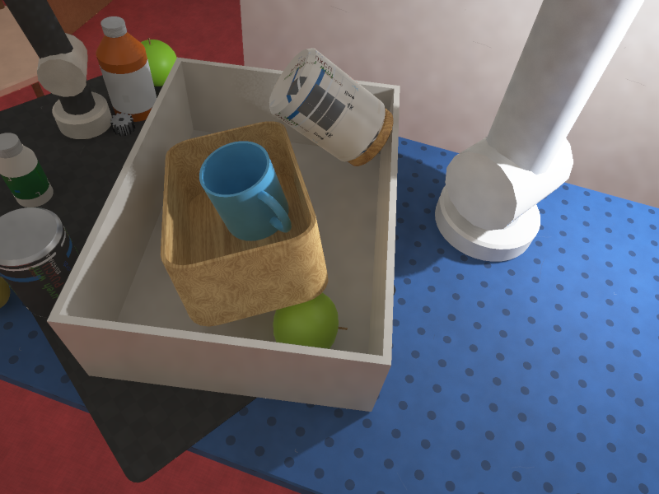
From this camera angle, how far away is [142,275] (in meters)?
0.61

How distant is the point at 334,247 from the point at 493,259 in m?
0.21

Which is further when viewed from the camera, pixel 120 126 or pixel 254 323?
pixel 120 126

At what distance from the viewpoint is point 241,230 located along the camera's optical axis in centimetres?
57.9

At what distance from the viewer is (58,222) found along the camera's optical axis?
0.52 metres

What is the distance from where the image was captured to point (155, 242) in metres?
0.64

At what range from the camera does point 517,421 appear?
54.2 centimetres

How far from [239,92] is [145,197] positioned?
8.08 inches

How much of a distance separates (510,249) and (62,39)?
0.63m

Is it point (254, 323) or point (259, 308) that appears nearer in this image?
point (259, 308)

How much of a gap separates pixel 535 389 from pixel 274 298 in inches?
12.18

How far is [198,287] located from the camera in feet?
1.55

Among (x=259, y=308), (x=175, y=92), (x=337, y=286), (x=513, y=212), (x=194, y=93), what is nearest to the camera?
(x=259, y=308)

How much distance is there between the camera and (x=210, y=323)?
50.5cm

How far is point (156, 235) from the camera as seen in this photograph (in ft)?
2.12

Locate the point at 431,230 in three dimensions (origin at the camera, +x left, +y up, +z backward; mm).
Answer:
(-139, 23, -692)

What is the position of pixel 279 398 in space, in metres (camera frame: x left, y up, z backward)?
(0.052, -0.158, -0.530)
